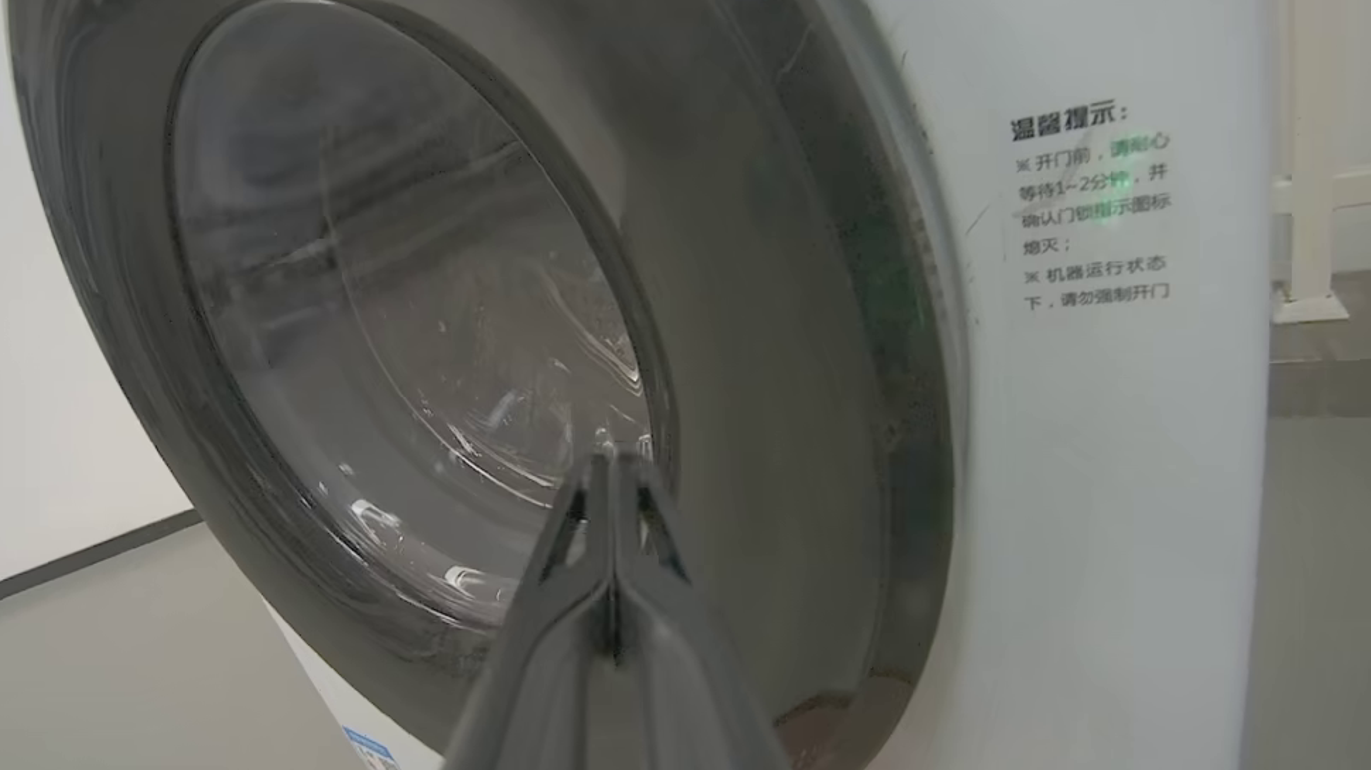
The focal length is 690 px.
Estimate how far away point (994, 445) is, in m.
0.223
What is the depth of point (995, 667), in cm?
26.3
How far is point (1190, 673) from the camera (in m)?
0.222
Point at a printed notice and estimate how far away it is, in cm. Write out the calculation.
Position in the image: (1090, 202)
Opposite edges: (1082, 105), (1100, 309)
Span in the image = sqrt((1100 - 1082)^2 + (309 - 105)^2) = 205 px
Actual span: about 5.4 cm
Depth = focal length * actual span / span in the image = 690 * 5.4 / 205 = 18.2 cm
